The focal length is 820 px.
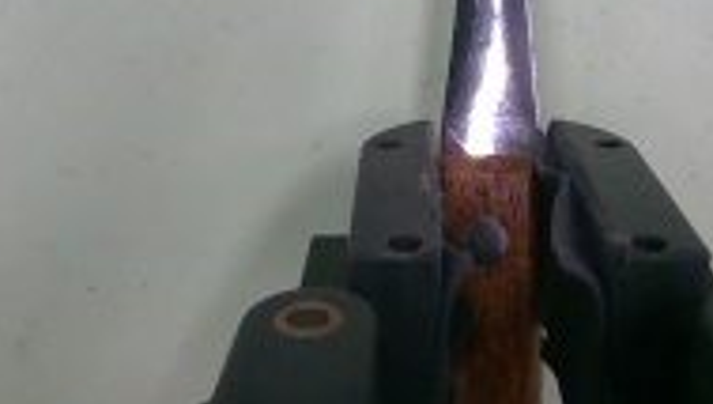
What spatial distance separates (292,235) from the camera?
0.11m

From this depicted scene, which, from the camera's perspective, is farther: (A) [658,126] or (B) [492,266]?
(A) [658,126]

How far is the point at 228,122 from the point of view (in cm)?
11.0

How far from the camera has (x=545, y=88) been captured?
11.1 centimetres

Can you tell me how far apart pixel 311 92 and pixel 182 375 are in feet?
0.13

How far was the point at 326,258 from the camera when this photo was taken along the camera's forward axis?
90mm

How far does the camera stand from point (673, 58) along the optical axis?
0.11 meters

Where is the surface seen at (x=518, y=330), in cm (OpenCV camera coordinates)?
(1.9, 1.5, 9.3)

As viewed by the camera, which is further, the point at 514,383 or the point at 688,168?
the point at 688,168

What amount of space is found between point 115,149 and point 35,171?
10 millimetres

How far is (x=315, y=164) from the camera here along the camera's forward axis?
110 millimetres

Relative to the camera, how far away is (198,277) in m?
0.11

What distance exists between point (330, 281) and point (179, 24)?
4.4 cm

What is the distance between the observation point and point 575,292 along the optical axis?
8.0 centimetres

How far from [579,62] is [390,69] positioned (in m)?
0.03

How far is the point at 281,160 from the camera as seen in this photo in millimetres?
110

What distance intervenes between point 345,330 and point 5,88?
0.201 feet

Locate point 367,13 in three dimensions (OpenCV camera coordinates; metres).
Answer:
(0.002, -0.025, 0.111)

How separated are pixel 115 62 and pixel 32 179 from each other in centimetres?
1.8

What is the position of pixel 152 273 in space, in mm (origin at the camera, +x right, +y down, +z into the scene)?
(-26, 9, 109)
